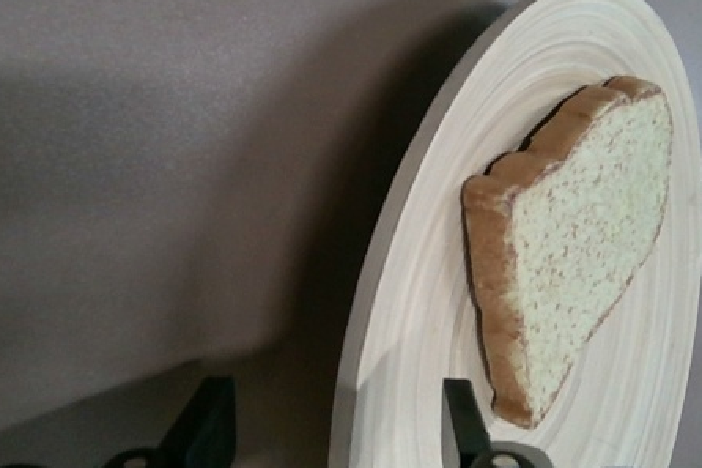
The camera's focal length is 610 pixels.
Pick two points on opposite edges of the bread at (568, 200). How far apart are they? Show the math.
Physical span ≈ 13.2 cm
Edge pixels: (482, 334), (646, 82)
Apparent span = √((646 − 482)² + (334 − 82)²) = 301 px
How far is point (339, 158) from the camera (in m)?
0.201
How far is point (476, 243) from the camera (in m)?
0.219
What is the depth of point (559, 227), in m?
0.238
